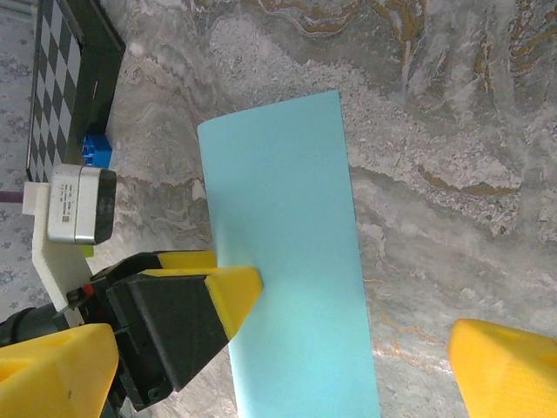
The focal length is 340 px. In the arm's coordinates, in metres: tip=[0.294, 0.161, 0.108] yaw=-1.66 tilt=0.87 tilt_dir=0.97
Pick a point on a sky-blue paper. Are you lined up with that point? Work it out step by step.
Sky-blue paper: at (275, 160)
Spot straight below the gripper: (426, 275)
Error right in the image ~ -0.090 m
Error up in the image ~ 0.059 m
Image right, in the arm's axes = (cos(yaw), sin(yaw)) = (cos(-1.66), sin(-1.66)) = (-0.089, -0.996)
Image up, in the arm's axes = (-sin(yaw), cos(yaw)) = (0.996, -0.089)
Move = error right * image right + error up * image up = -0.090 * (-0.089, -0.996) + 0.059 * (0.996, -0.089) = (0.067, 0.084) m
New position = tip + move = (0.294, 0.161) + (0.067, 0.084) = (0.361, 0.245) m
Distance to move = sqrt(0.067**2 + 0.084**2) = 0.107 m
Lined up (within 0.02 m)? 0.107 >= 0.02, so no
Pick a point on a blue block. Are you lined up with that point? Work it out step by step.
Blue block: at (97, 151)
Spot straight below the gripper: (426, 275)
Error right in the image ~ -0.386 m
Error up in the image ~ 0.093 m
Image right, in the arm's axes = (cos(yaw), sin(yaw)) = (cos(-1.66), sin(-1.66)) = (-0.089, -0.996)
Image up, in the arm's axes = (-sin(yaw), cos(yaw)) = (0.996, -0.089)
Move = error right * image right + error up * image up = -0.386 * (-0.089, -0.996) + 0.093 * (0.996, -0.089) = (0.127, 0.376) m
New position = tip + move = (0.294, 0.161) + (0.127, 0.376) = (0.421, 0.537) m
Distance to move = sqrt(0.127**2 + 0.376**2) = 0.397 m
Lined up (within 0.02 m)? 0.397 >= 0.02, so no
